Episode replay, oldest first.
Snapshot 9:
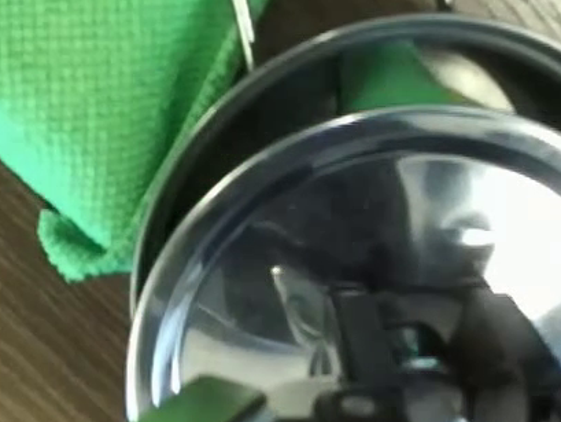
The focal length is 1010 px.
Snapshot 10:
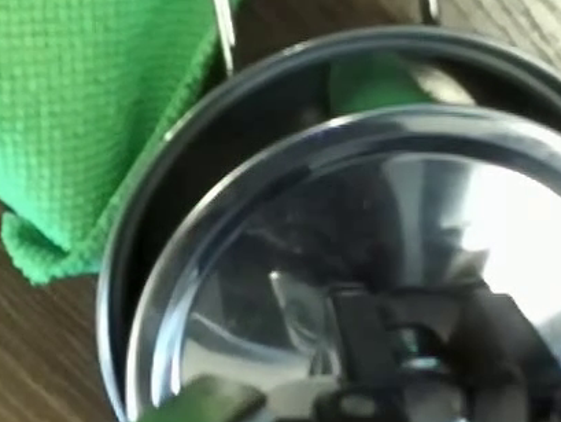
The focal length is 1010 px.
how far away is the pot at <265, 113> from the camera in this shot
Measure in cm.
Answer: Approximately 16.9 cm.
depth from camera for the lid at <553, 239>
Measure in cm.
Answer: Around 16.9 cm.
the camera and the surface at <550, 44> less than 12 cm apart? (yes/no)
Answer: no
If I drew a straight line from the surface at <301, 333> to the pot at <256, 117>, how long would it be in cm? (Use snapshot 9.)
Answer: 3.9 cm
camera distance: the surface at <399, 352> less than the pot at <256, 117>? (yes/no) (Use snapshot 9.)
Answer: yes
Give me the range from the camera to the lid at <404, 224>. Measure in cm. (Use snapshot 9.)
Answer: 17.3 cm, roughly.
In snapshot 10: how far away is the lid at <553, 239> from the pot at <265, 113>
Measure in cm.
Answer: That's roughly 5.3 cm.
